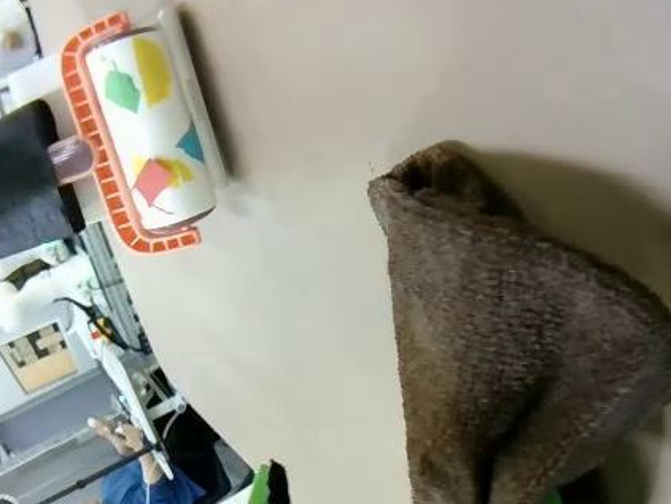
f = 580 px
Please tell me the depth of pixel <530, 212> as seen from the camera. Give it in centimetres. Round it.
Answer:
~16 centimetres
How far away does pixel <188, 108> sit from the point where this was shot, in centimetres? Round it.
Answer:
~30 centimetres
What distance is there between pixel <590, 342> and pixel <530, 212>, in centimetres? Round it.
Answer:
~6 centimetres
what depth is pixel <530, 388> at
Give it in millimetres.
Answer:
~131 millimetres
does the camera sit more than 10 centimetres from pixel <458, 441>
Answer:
yes
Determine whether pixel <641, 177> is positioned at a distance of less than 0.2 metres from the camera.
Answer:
yes
